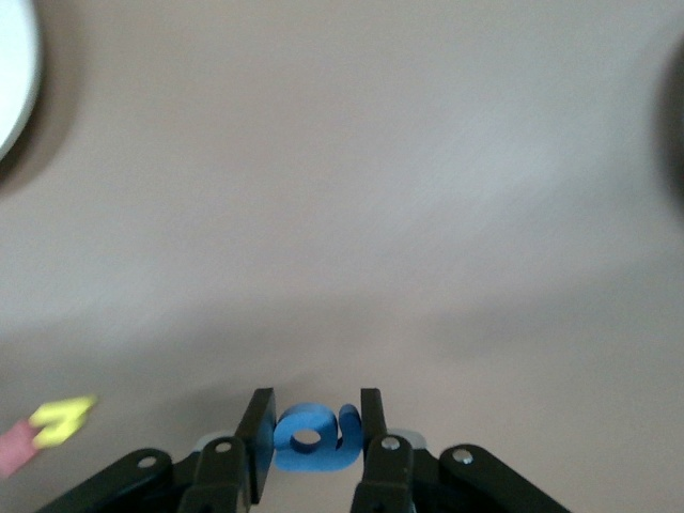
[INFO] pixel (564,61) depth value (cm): 26.8
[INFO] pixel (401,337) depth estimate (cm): 27.0
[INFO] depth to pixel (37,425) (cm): 27.1
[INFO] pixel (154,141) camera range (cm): 27.3
